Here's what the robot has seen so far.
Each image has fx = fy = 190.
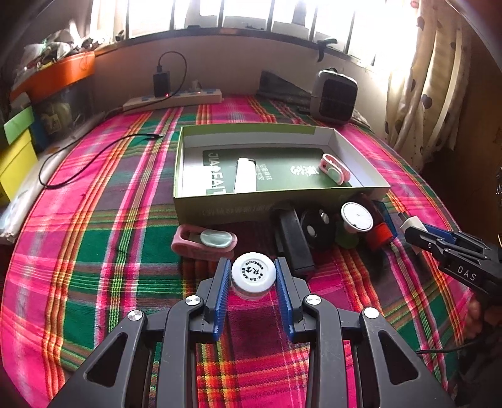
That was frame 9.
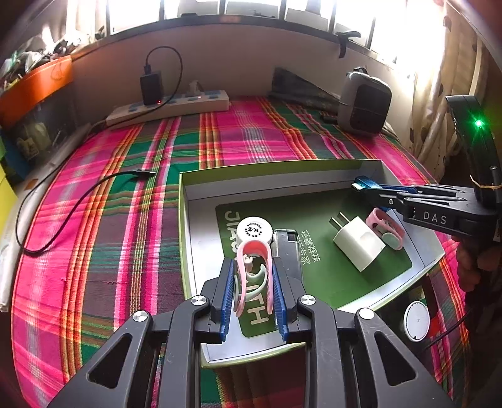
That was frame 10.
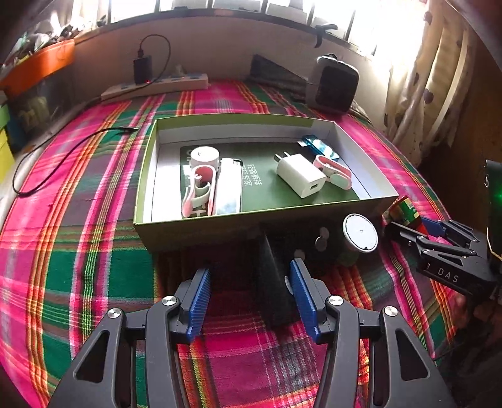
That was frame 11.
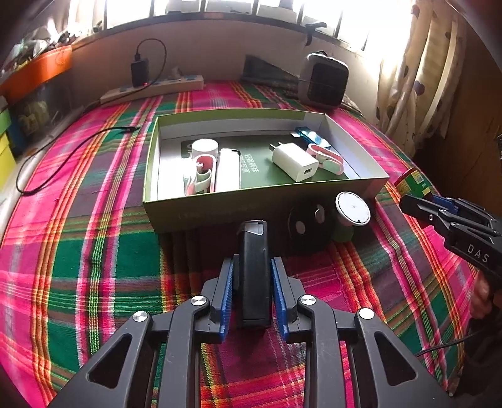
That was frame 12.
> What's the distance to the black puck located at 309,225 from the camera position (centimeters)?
13.7 centimetres
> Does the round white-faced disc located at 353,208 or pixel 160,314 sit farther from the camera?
the round white-faced disc located at 353,208
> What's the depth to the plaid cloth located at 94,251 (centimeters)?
11.7 centimetres
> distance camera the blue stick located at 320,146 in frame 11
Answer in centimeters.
22.2 centimetres
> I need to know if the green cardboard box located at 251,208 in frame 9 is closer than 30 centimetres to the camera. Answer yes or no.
yes
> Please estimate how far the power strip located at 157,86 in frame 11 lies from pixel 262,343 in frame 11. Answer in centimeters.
46.7 centimetres
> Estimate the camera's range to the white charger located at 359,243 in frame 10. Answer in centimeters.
14.0 centimetres
